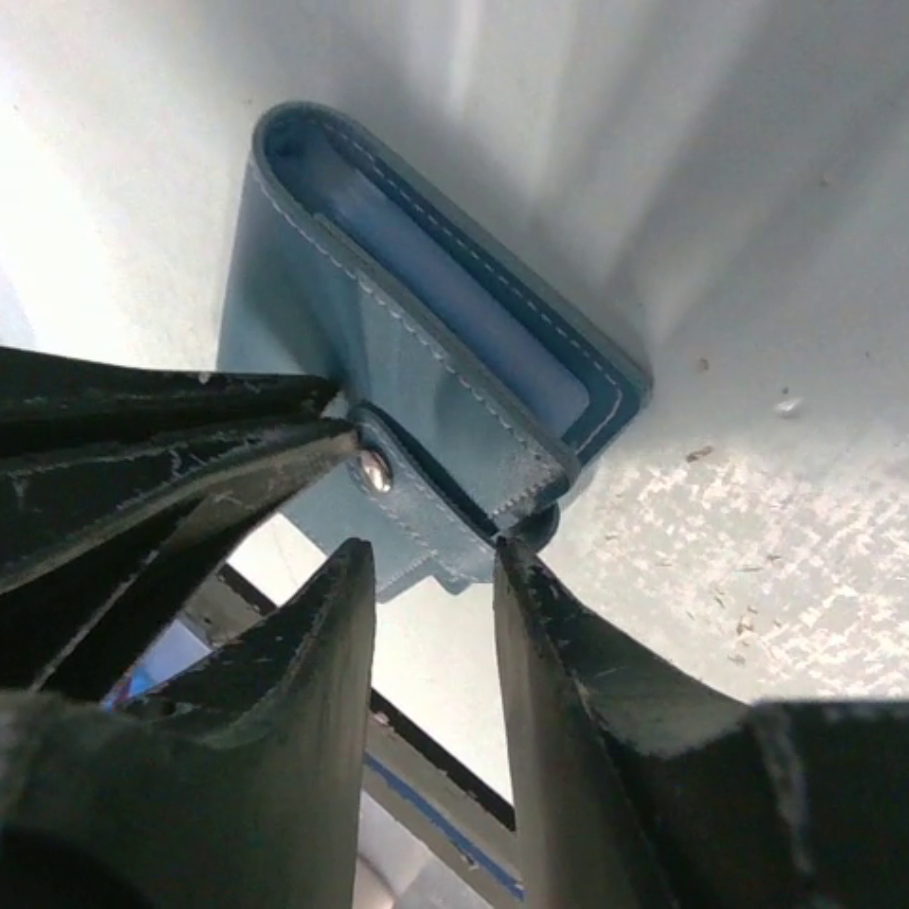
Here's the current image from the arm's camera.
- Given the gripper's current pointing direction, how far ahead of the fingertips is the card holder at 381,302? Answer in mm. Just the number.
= 17
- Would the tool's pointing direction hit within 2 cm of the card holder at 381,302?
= No
